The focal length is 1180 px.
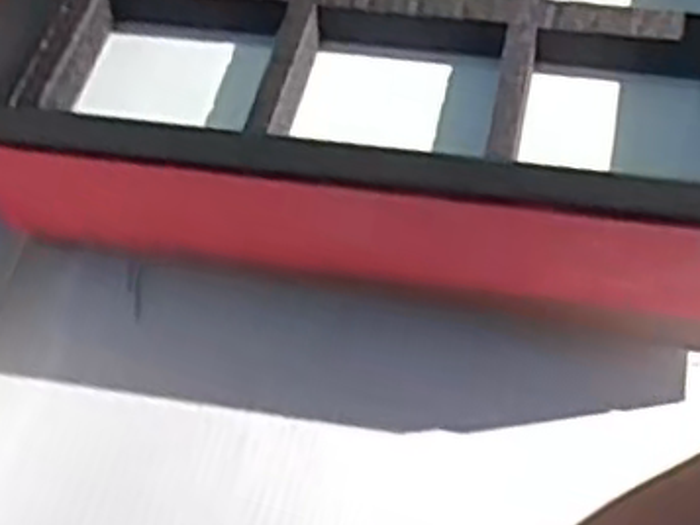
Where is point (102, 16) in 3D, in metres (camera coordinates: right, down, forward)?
(-0.124, -0.124, 0.598)

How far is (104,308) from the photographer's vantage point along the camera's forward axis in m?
0.604

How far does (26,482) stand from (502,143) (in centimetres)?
27.7

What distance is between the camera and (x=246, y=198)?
51.0cm

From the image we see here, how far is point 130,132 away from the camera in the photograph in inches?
19.42

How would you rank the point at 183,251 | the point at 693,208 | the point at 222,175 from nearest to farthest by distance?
the point at 693,208
the point at 222,175
the point at 183,251

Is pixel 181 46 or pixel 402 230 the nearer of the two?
pixel 402 230

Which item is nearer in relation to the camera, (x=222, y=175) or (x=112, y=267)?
(x=222, y=175)

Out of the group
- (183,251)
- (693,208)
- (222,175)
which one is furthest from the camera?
(183,251)

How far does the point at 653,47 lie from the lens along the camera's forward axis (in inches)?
21.63

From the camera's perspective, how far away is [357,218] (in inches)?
19.75

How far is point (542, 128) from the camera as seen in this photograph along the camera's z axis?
0.584 meters

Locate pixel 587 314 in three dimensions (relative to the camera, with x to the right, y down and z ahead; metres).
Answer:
(0.107, 0.024, 0.527)

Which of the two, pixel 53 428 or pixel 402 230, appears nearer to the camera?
pixel 402 230

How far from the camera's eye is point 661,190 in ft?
1.473

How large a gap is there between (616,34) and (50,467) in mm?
333

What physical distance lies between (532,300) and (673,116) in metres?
0.125

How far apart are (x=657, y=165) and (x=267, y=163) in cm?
20.9

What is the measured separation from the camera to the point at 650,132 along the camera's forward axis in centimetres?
57.3

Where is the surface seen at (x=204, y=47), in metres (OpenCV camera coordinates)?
(-0.074, -0.110, 0.605)

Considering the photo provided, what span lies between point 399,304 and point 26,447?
185 millimetres

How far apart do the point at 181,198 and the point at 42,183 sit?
64 millimetres

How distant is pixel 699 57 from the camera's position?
55.3 cm
